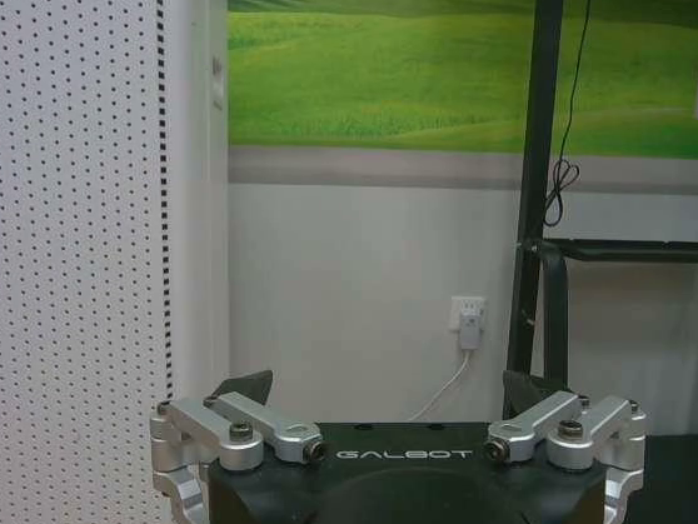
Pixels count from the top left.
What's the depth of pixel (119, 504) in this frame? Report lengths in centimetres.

Maybe 67 cm.

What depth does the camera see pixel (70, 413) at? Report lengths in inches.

About 25 in from the camera.

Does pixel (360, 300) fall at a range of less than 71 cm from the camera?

no

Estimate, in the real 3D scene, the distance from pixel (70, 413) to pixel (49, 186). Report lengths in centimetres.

About 29 cm apart.

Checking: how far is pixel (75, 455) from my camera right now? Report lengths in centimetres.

66 cm, roughly.

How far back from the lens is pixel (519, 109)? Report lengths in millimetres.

The camera is 1125 mm from pixel (519, 109).

